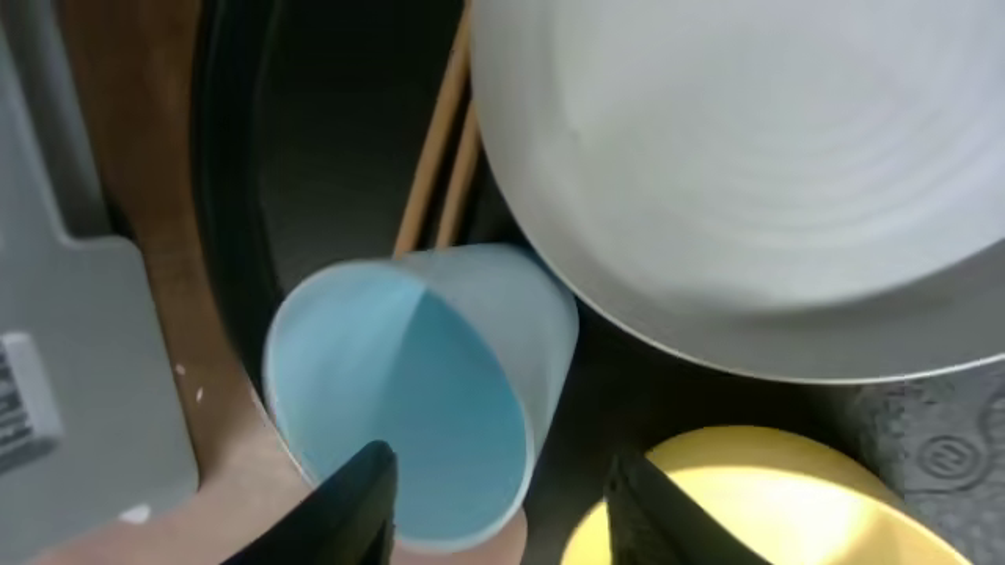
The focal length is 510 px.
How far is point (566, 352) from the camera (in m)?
0.164
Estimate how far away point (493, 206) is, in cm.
19.0
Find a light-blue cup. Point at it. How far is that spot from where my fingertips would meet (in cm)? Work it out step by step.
Where the fingertips would meet: pixel (497, 468), depth ≈ 9.5 cm
Light-blue cup: pixel (407, 377), depth ≈ 17.0 cm
Forward = object depth - fingertip depth = 17.0 - 9.5 = 7.5 cm
Right of the fingertips ≈ -3.0 cm
Down from the fingertips ≈ -0.3 cm
Distance = √(forward² + right² + down²) = √(7.5² + (-3.0)² + (-0.3)²) = 8.1 cm
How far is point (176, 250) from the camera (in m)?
0.273
